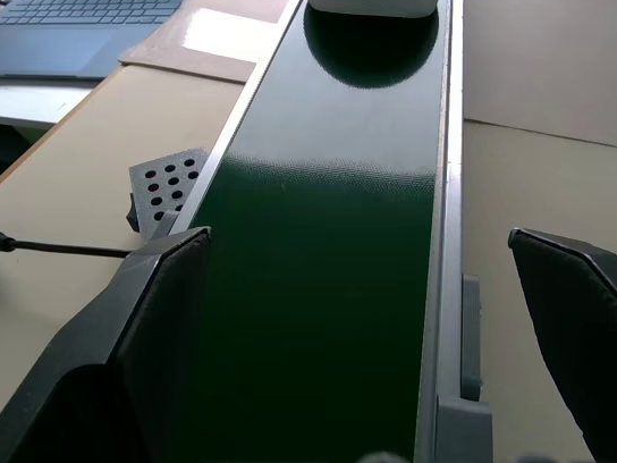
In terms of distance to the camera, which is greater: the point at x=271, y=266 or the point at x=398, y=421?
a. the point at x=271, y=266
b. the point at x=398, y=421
a. the point at x=271, y=266
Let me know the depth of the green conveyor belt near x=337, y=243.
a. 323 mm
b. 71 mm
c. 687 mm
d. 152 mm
d. 152 mm
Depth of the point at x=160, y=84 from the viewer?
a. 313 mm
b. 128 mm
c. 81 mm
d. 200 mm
a. 313 mm
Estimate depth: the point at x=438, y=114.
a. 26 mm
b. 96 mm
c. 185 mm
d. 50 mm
c. 185 mm
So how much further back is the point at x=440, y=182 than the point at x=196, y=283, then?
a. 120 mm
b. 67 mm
b. 67 mm
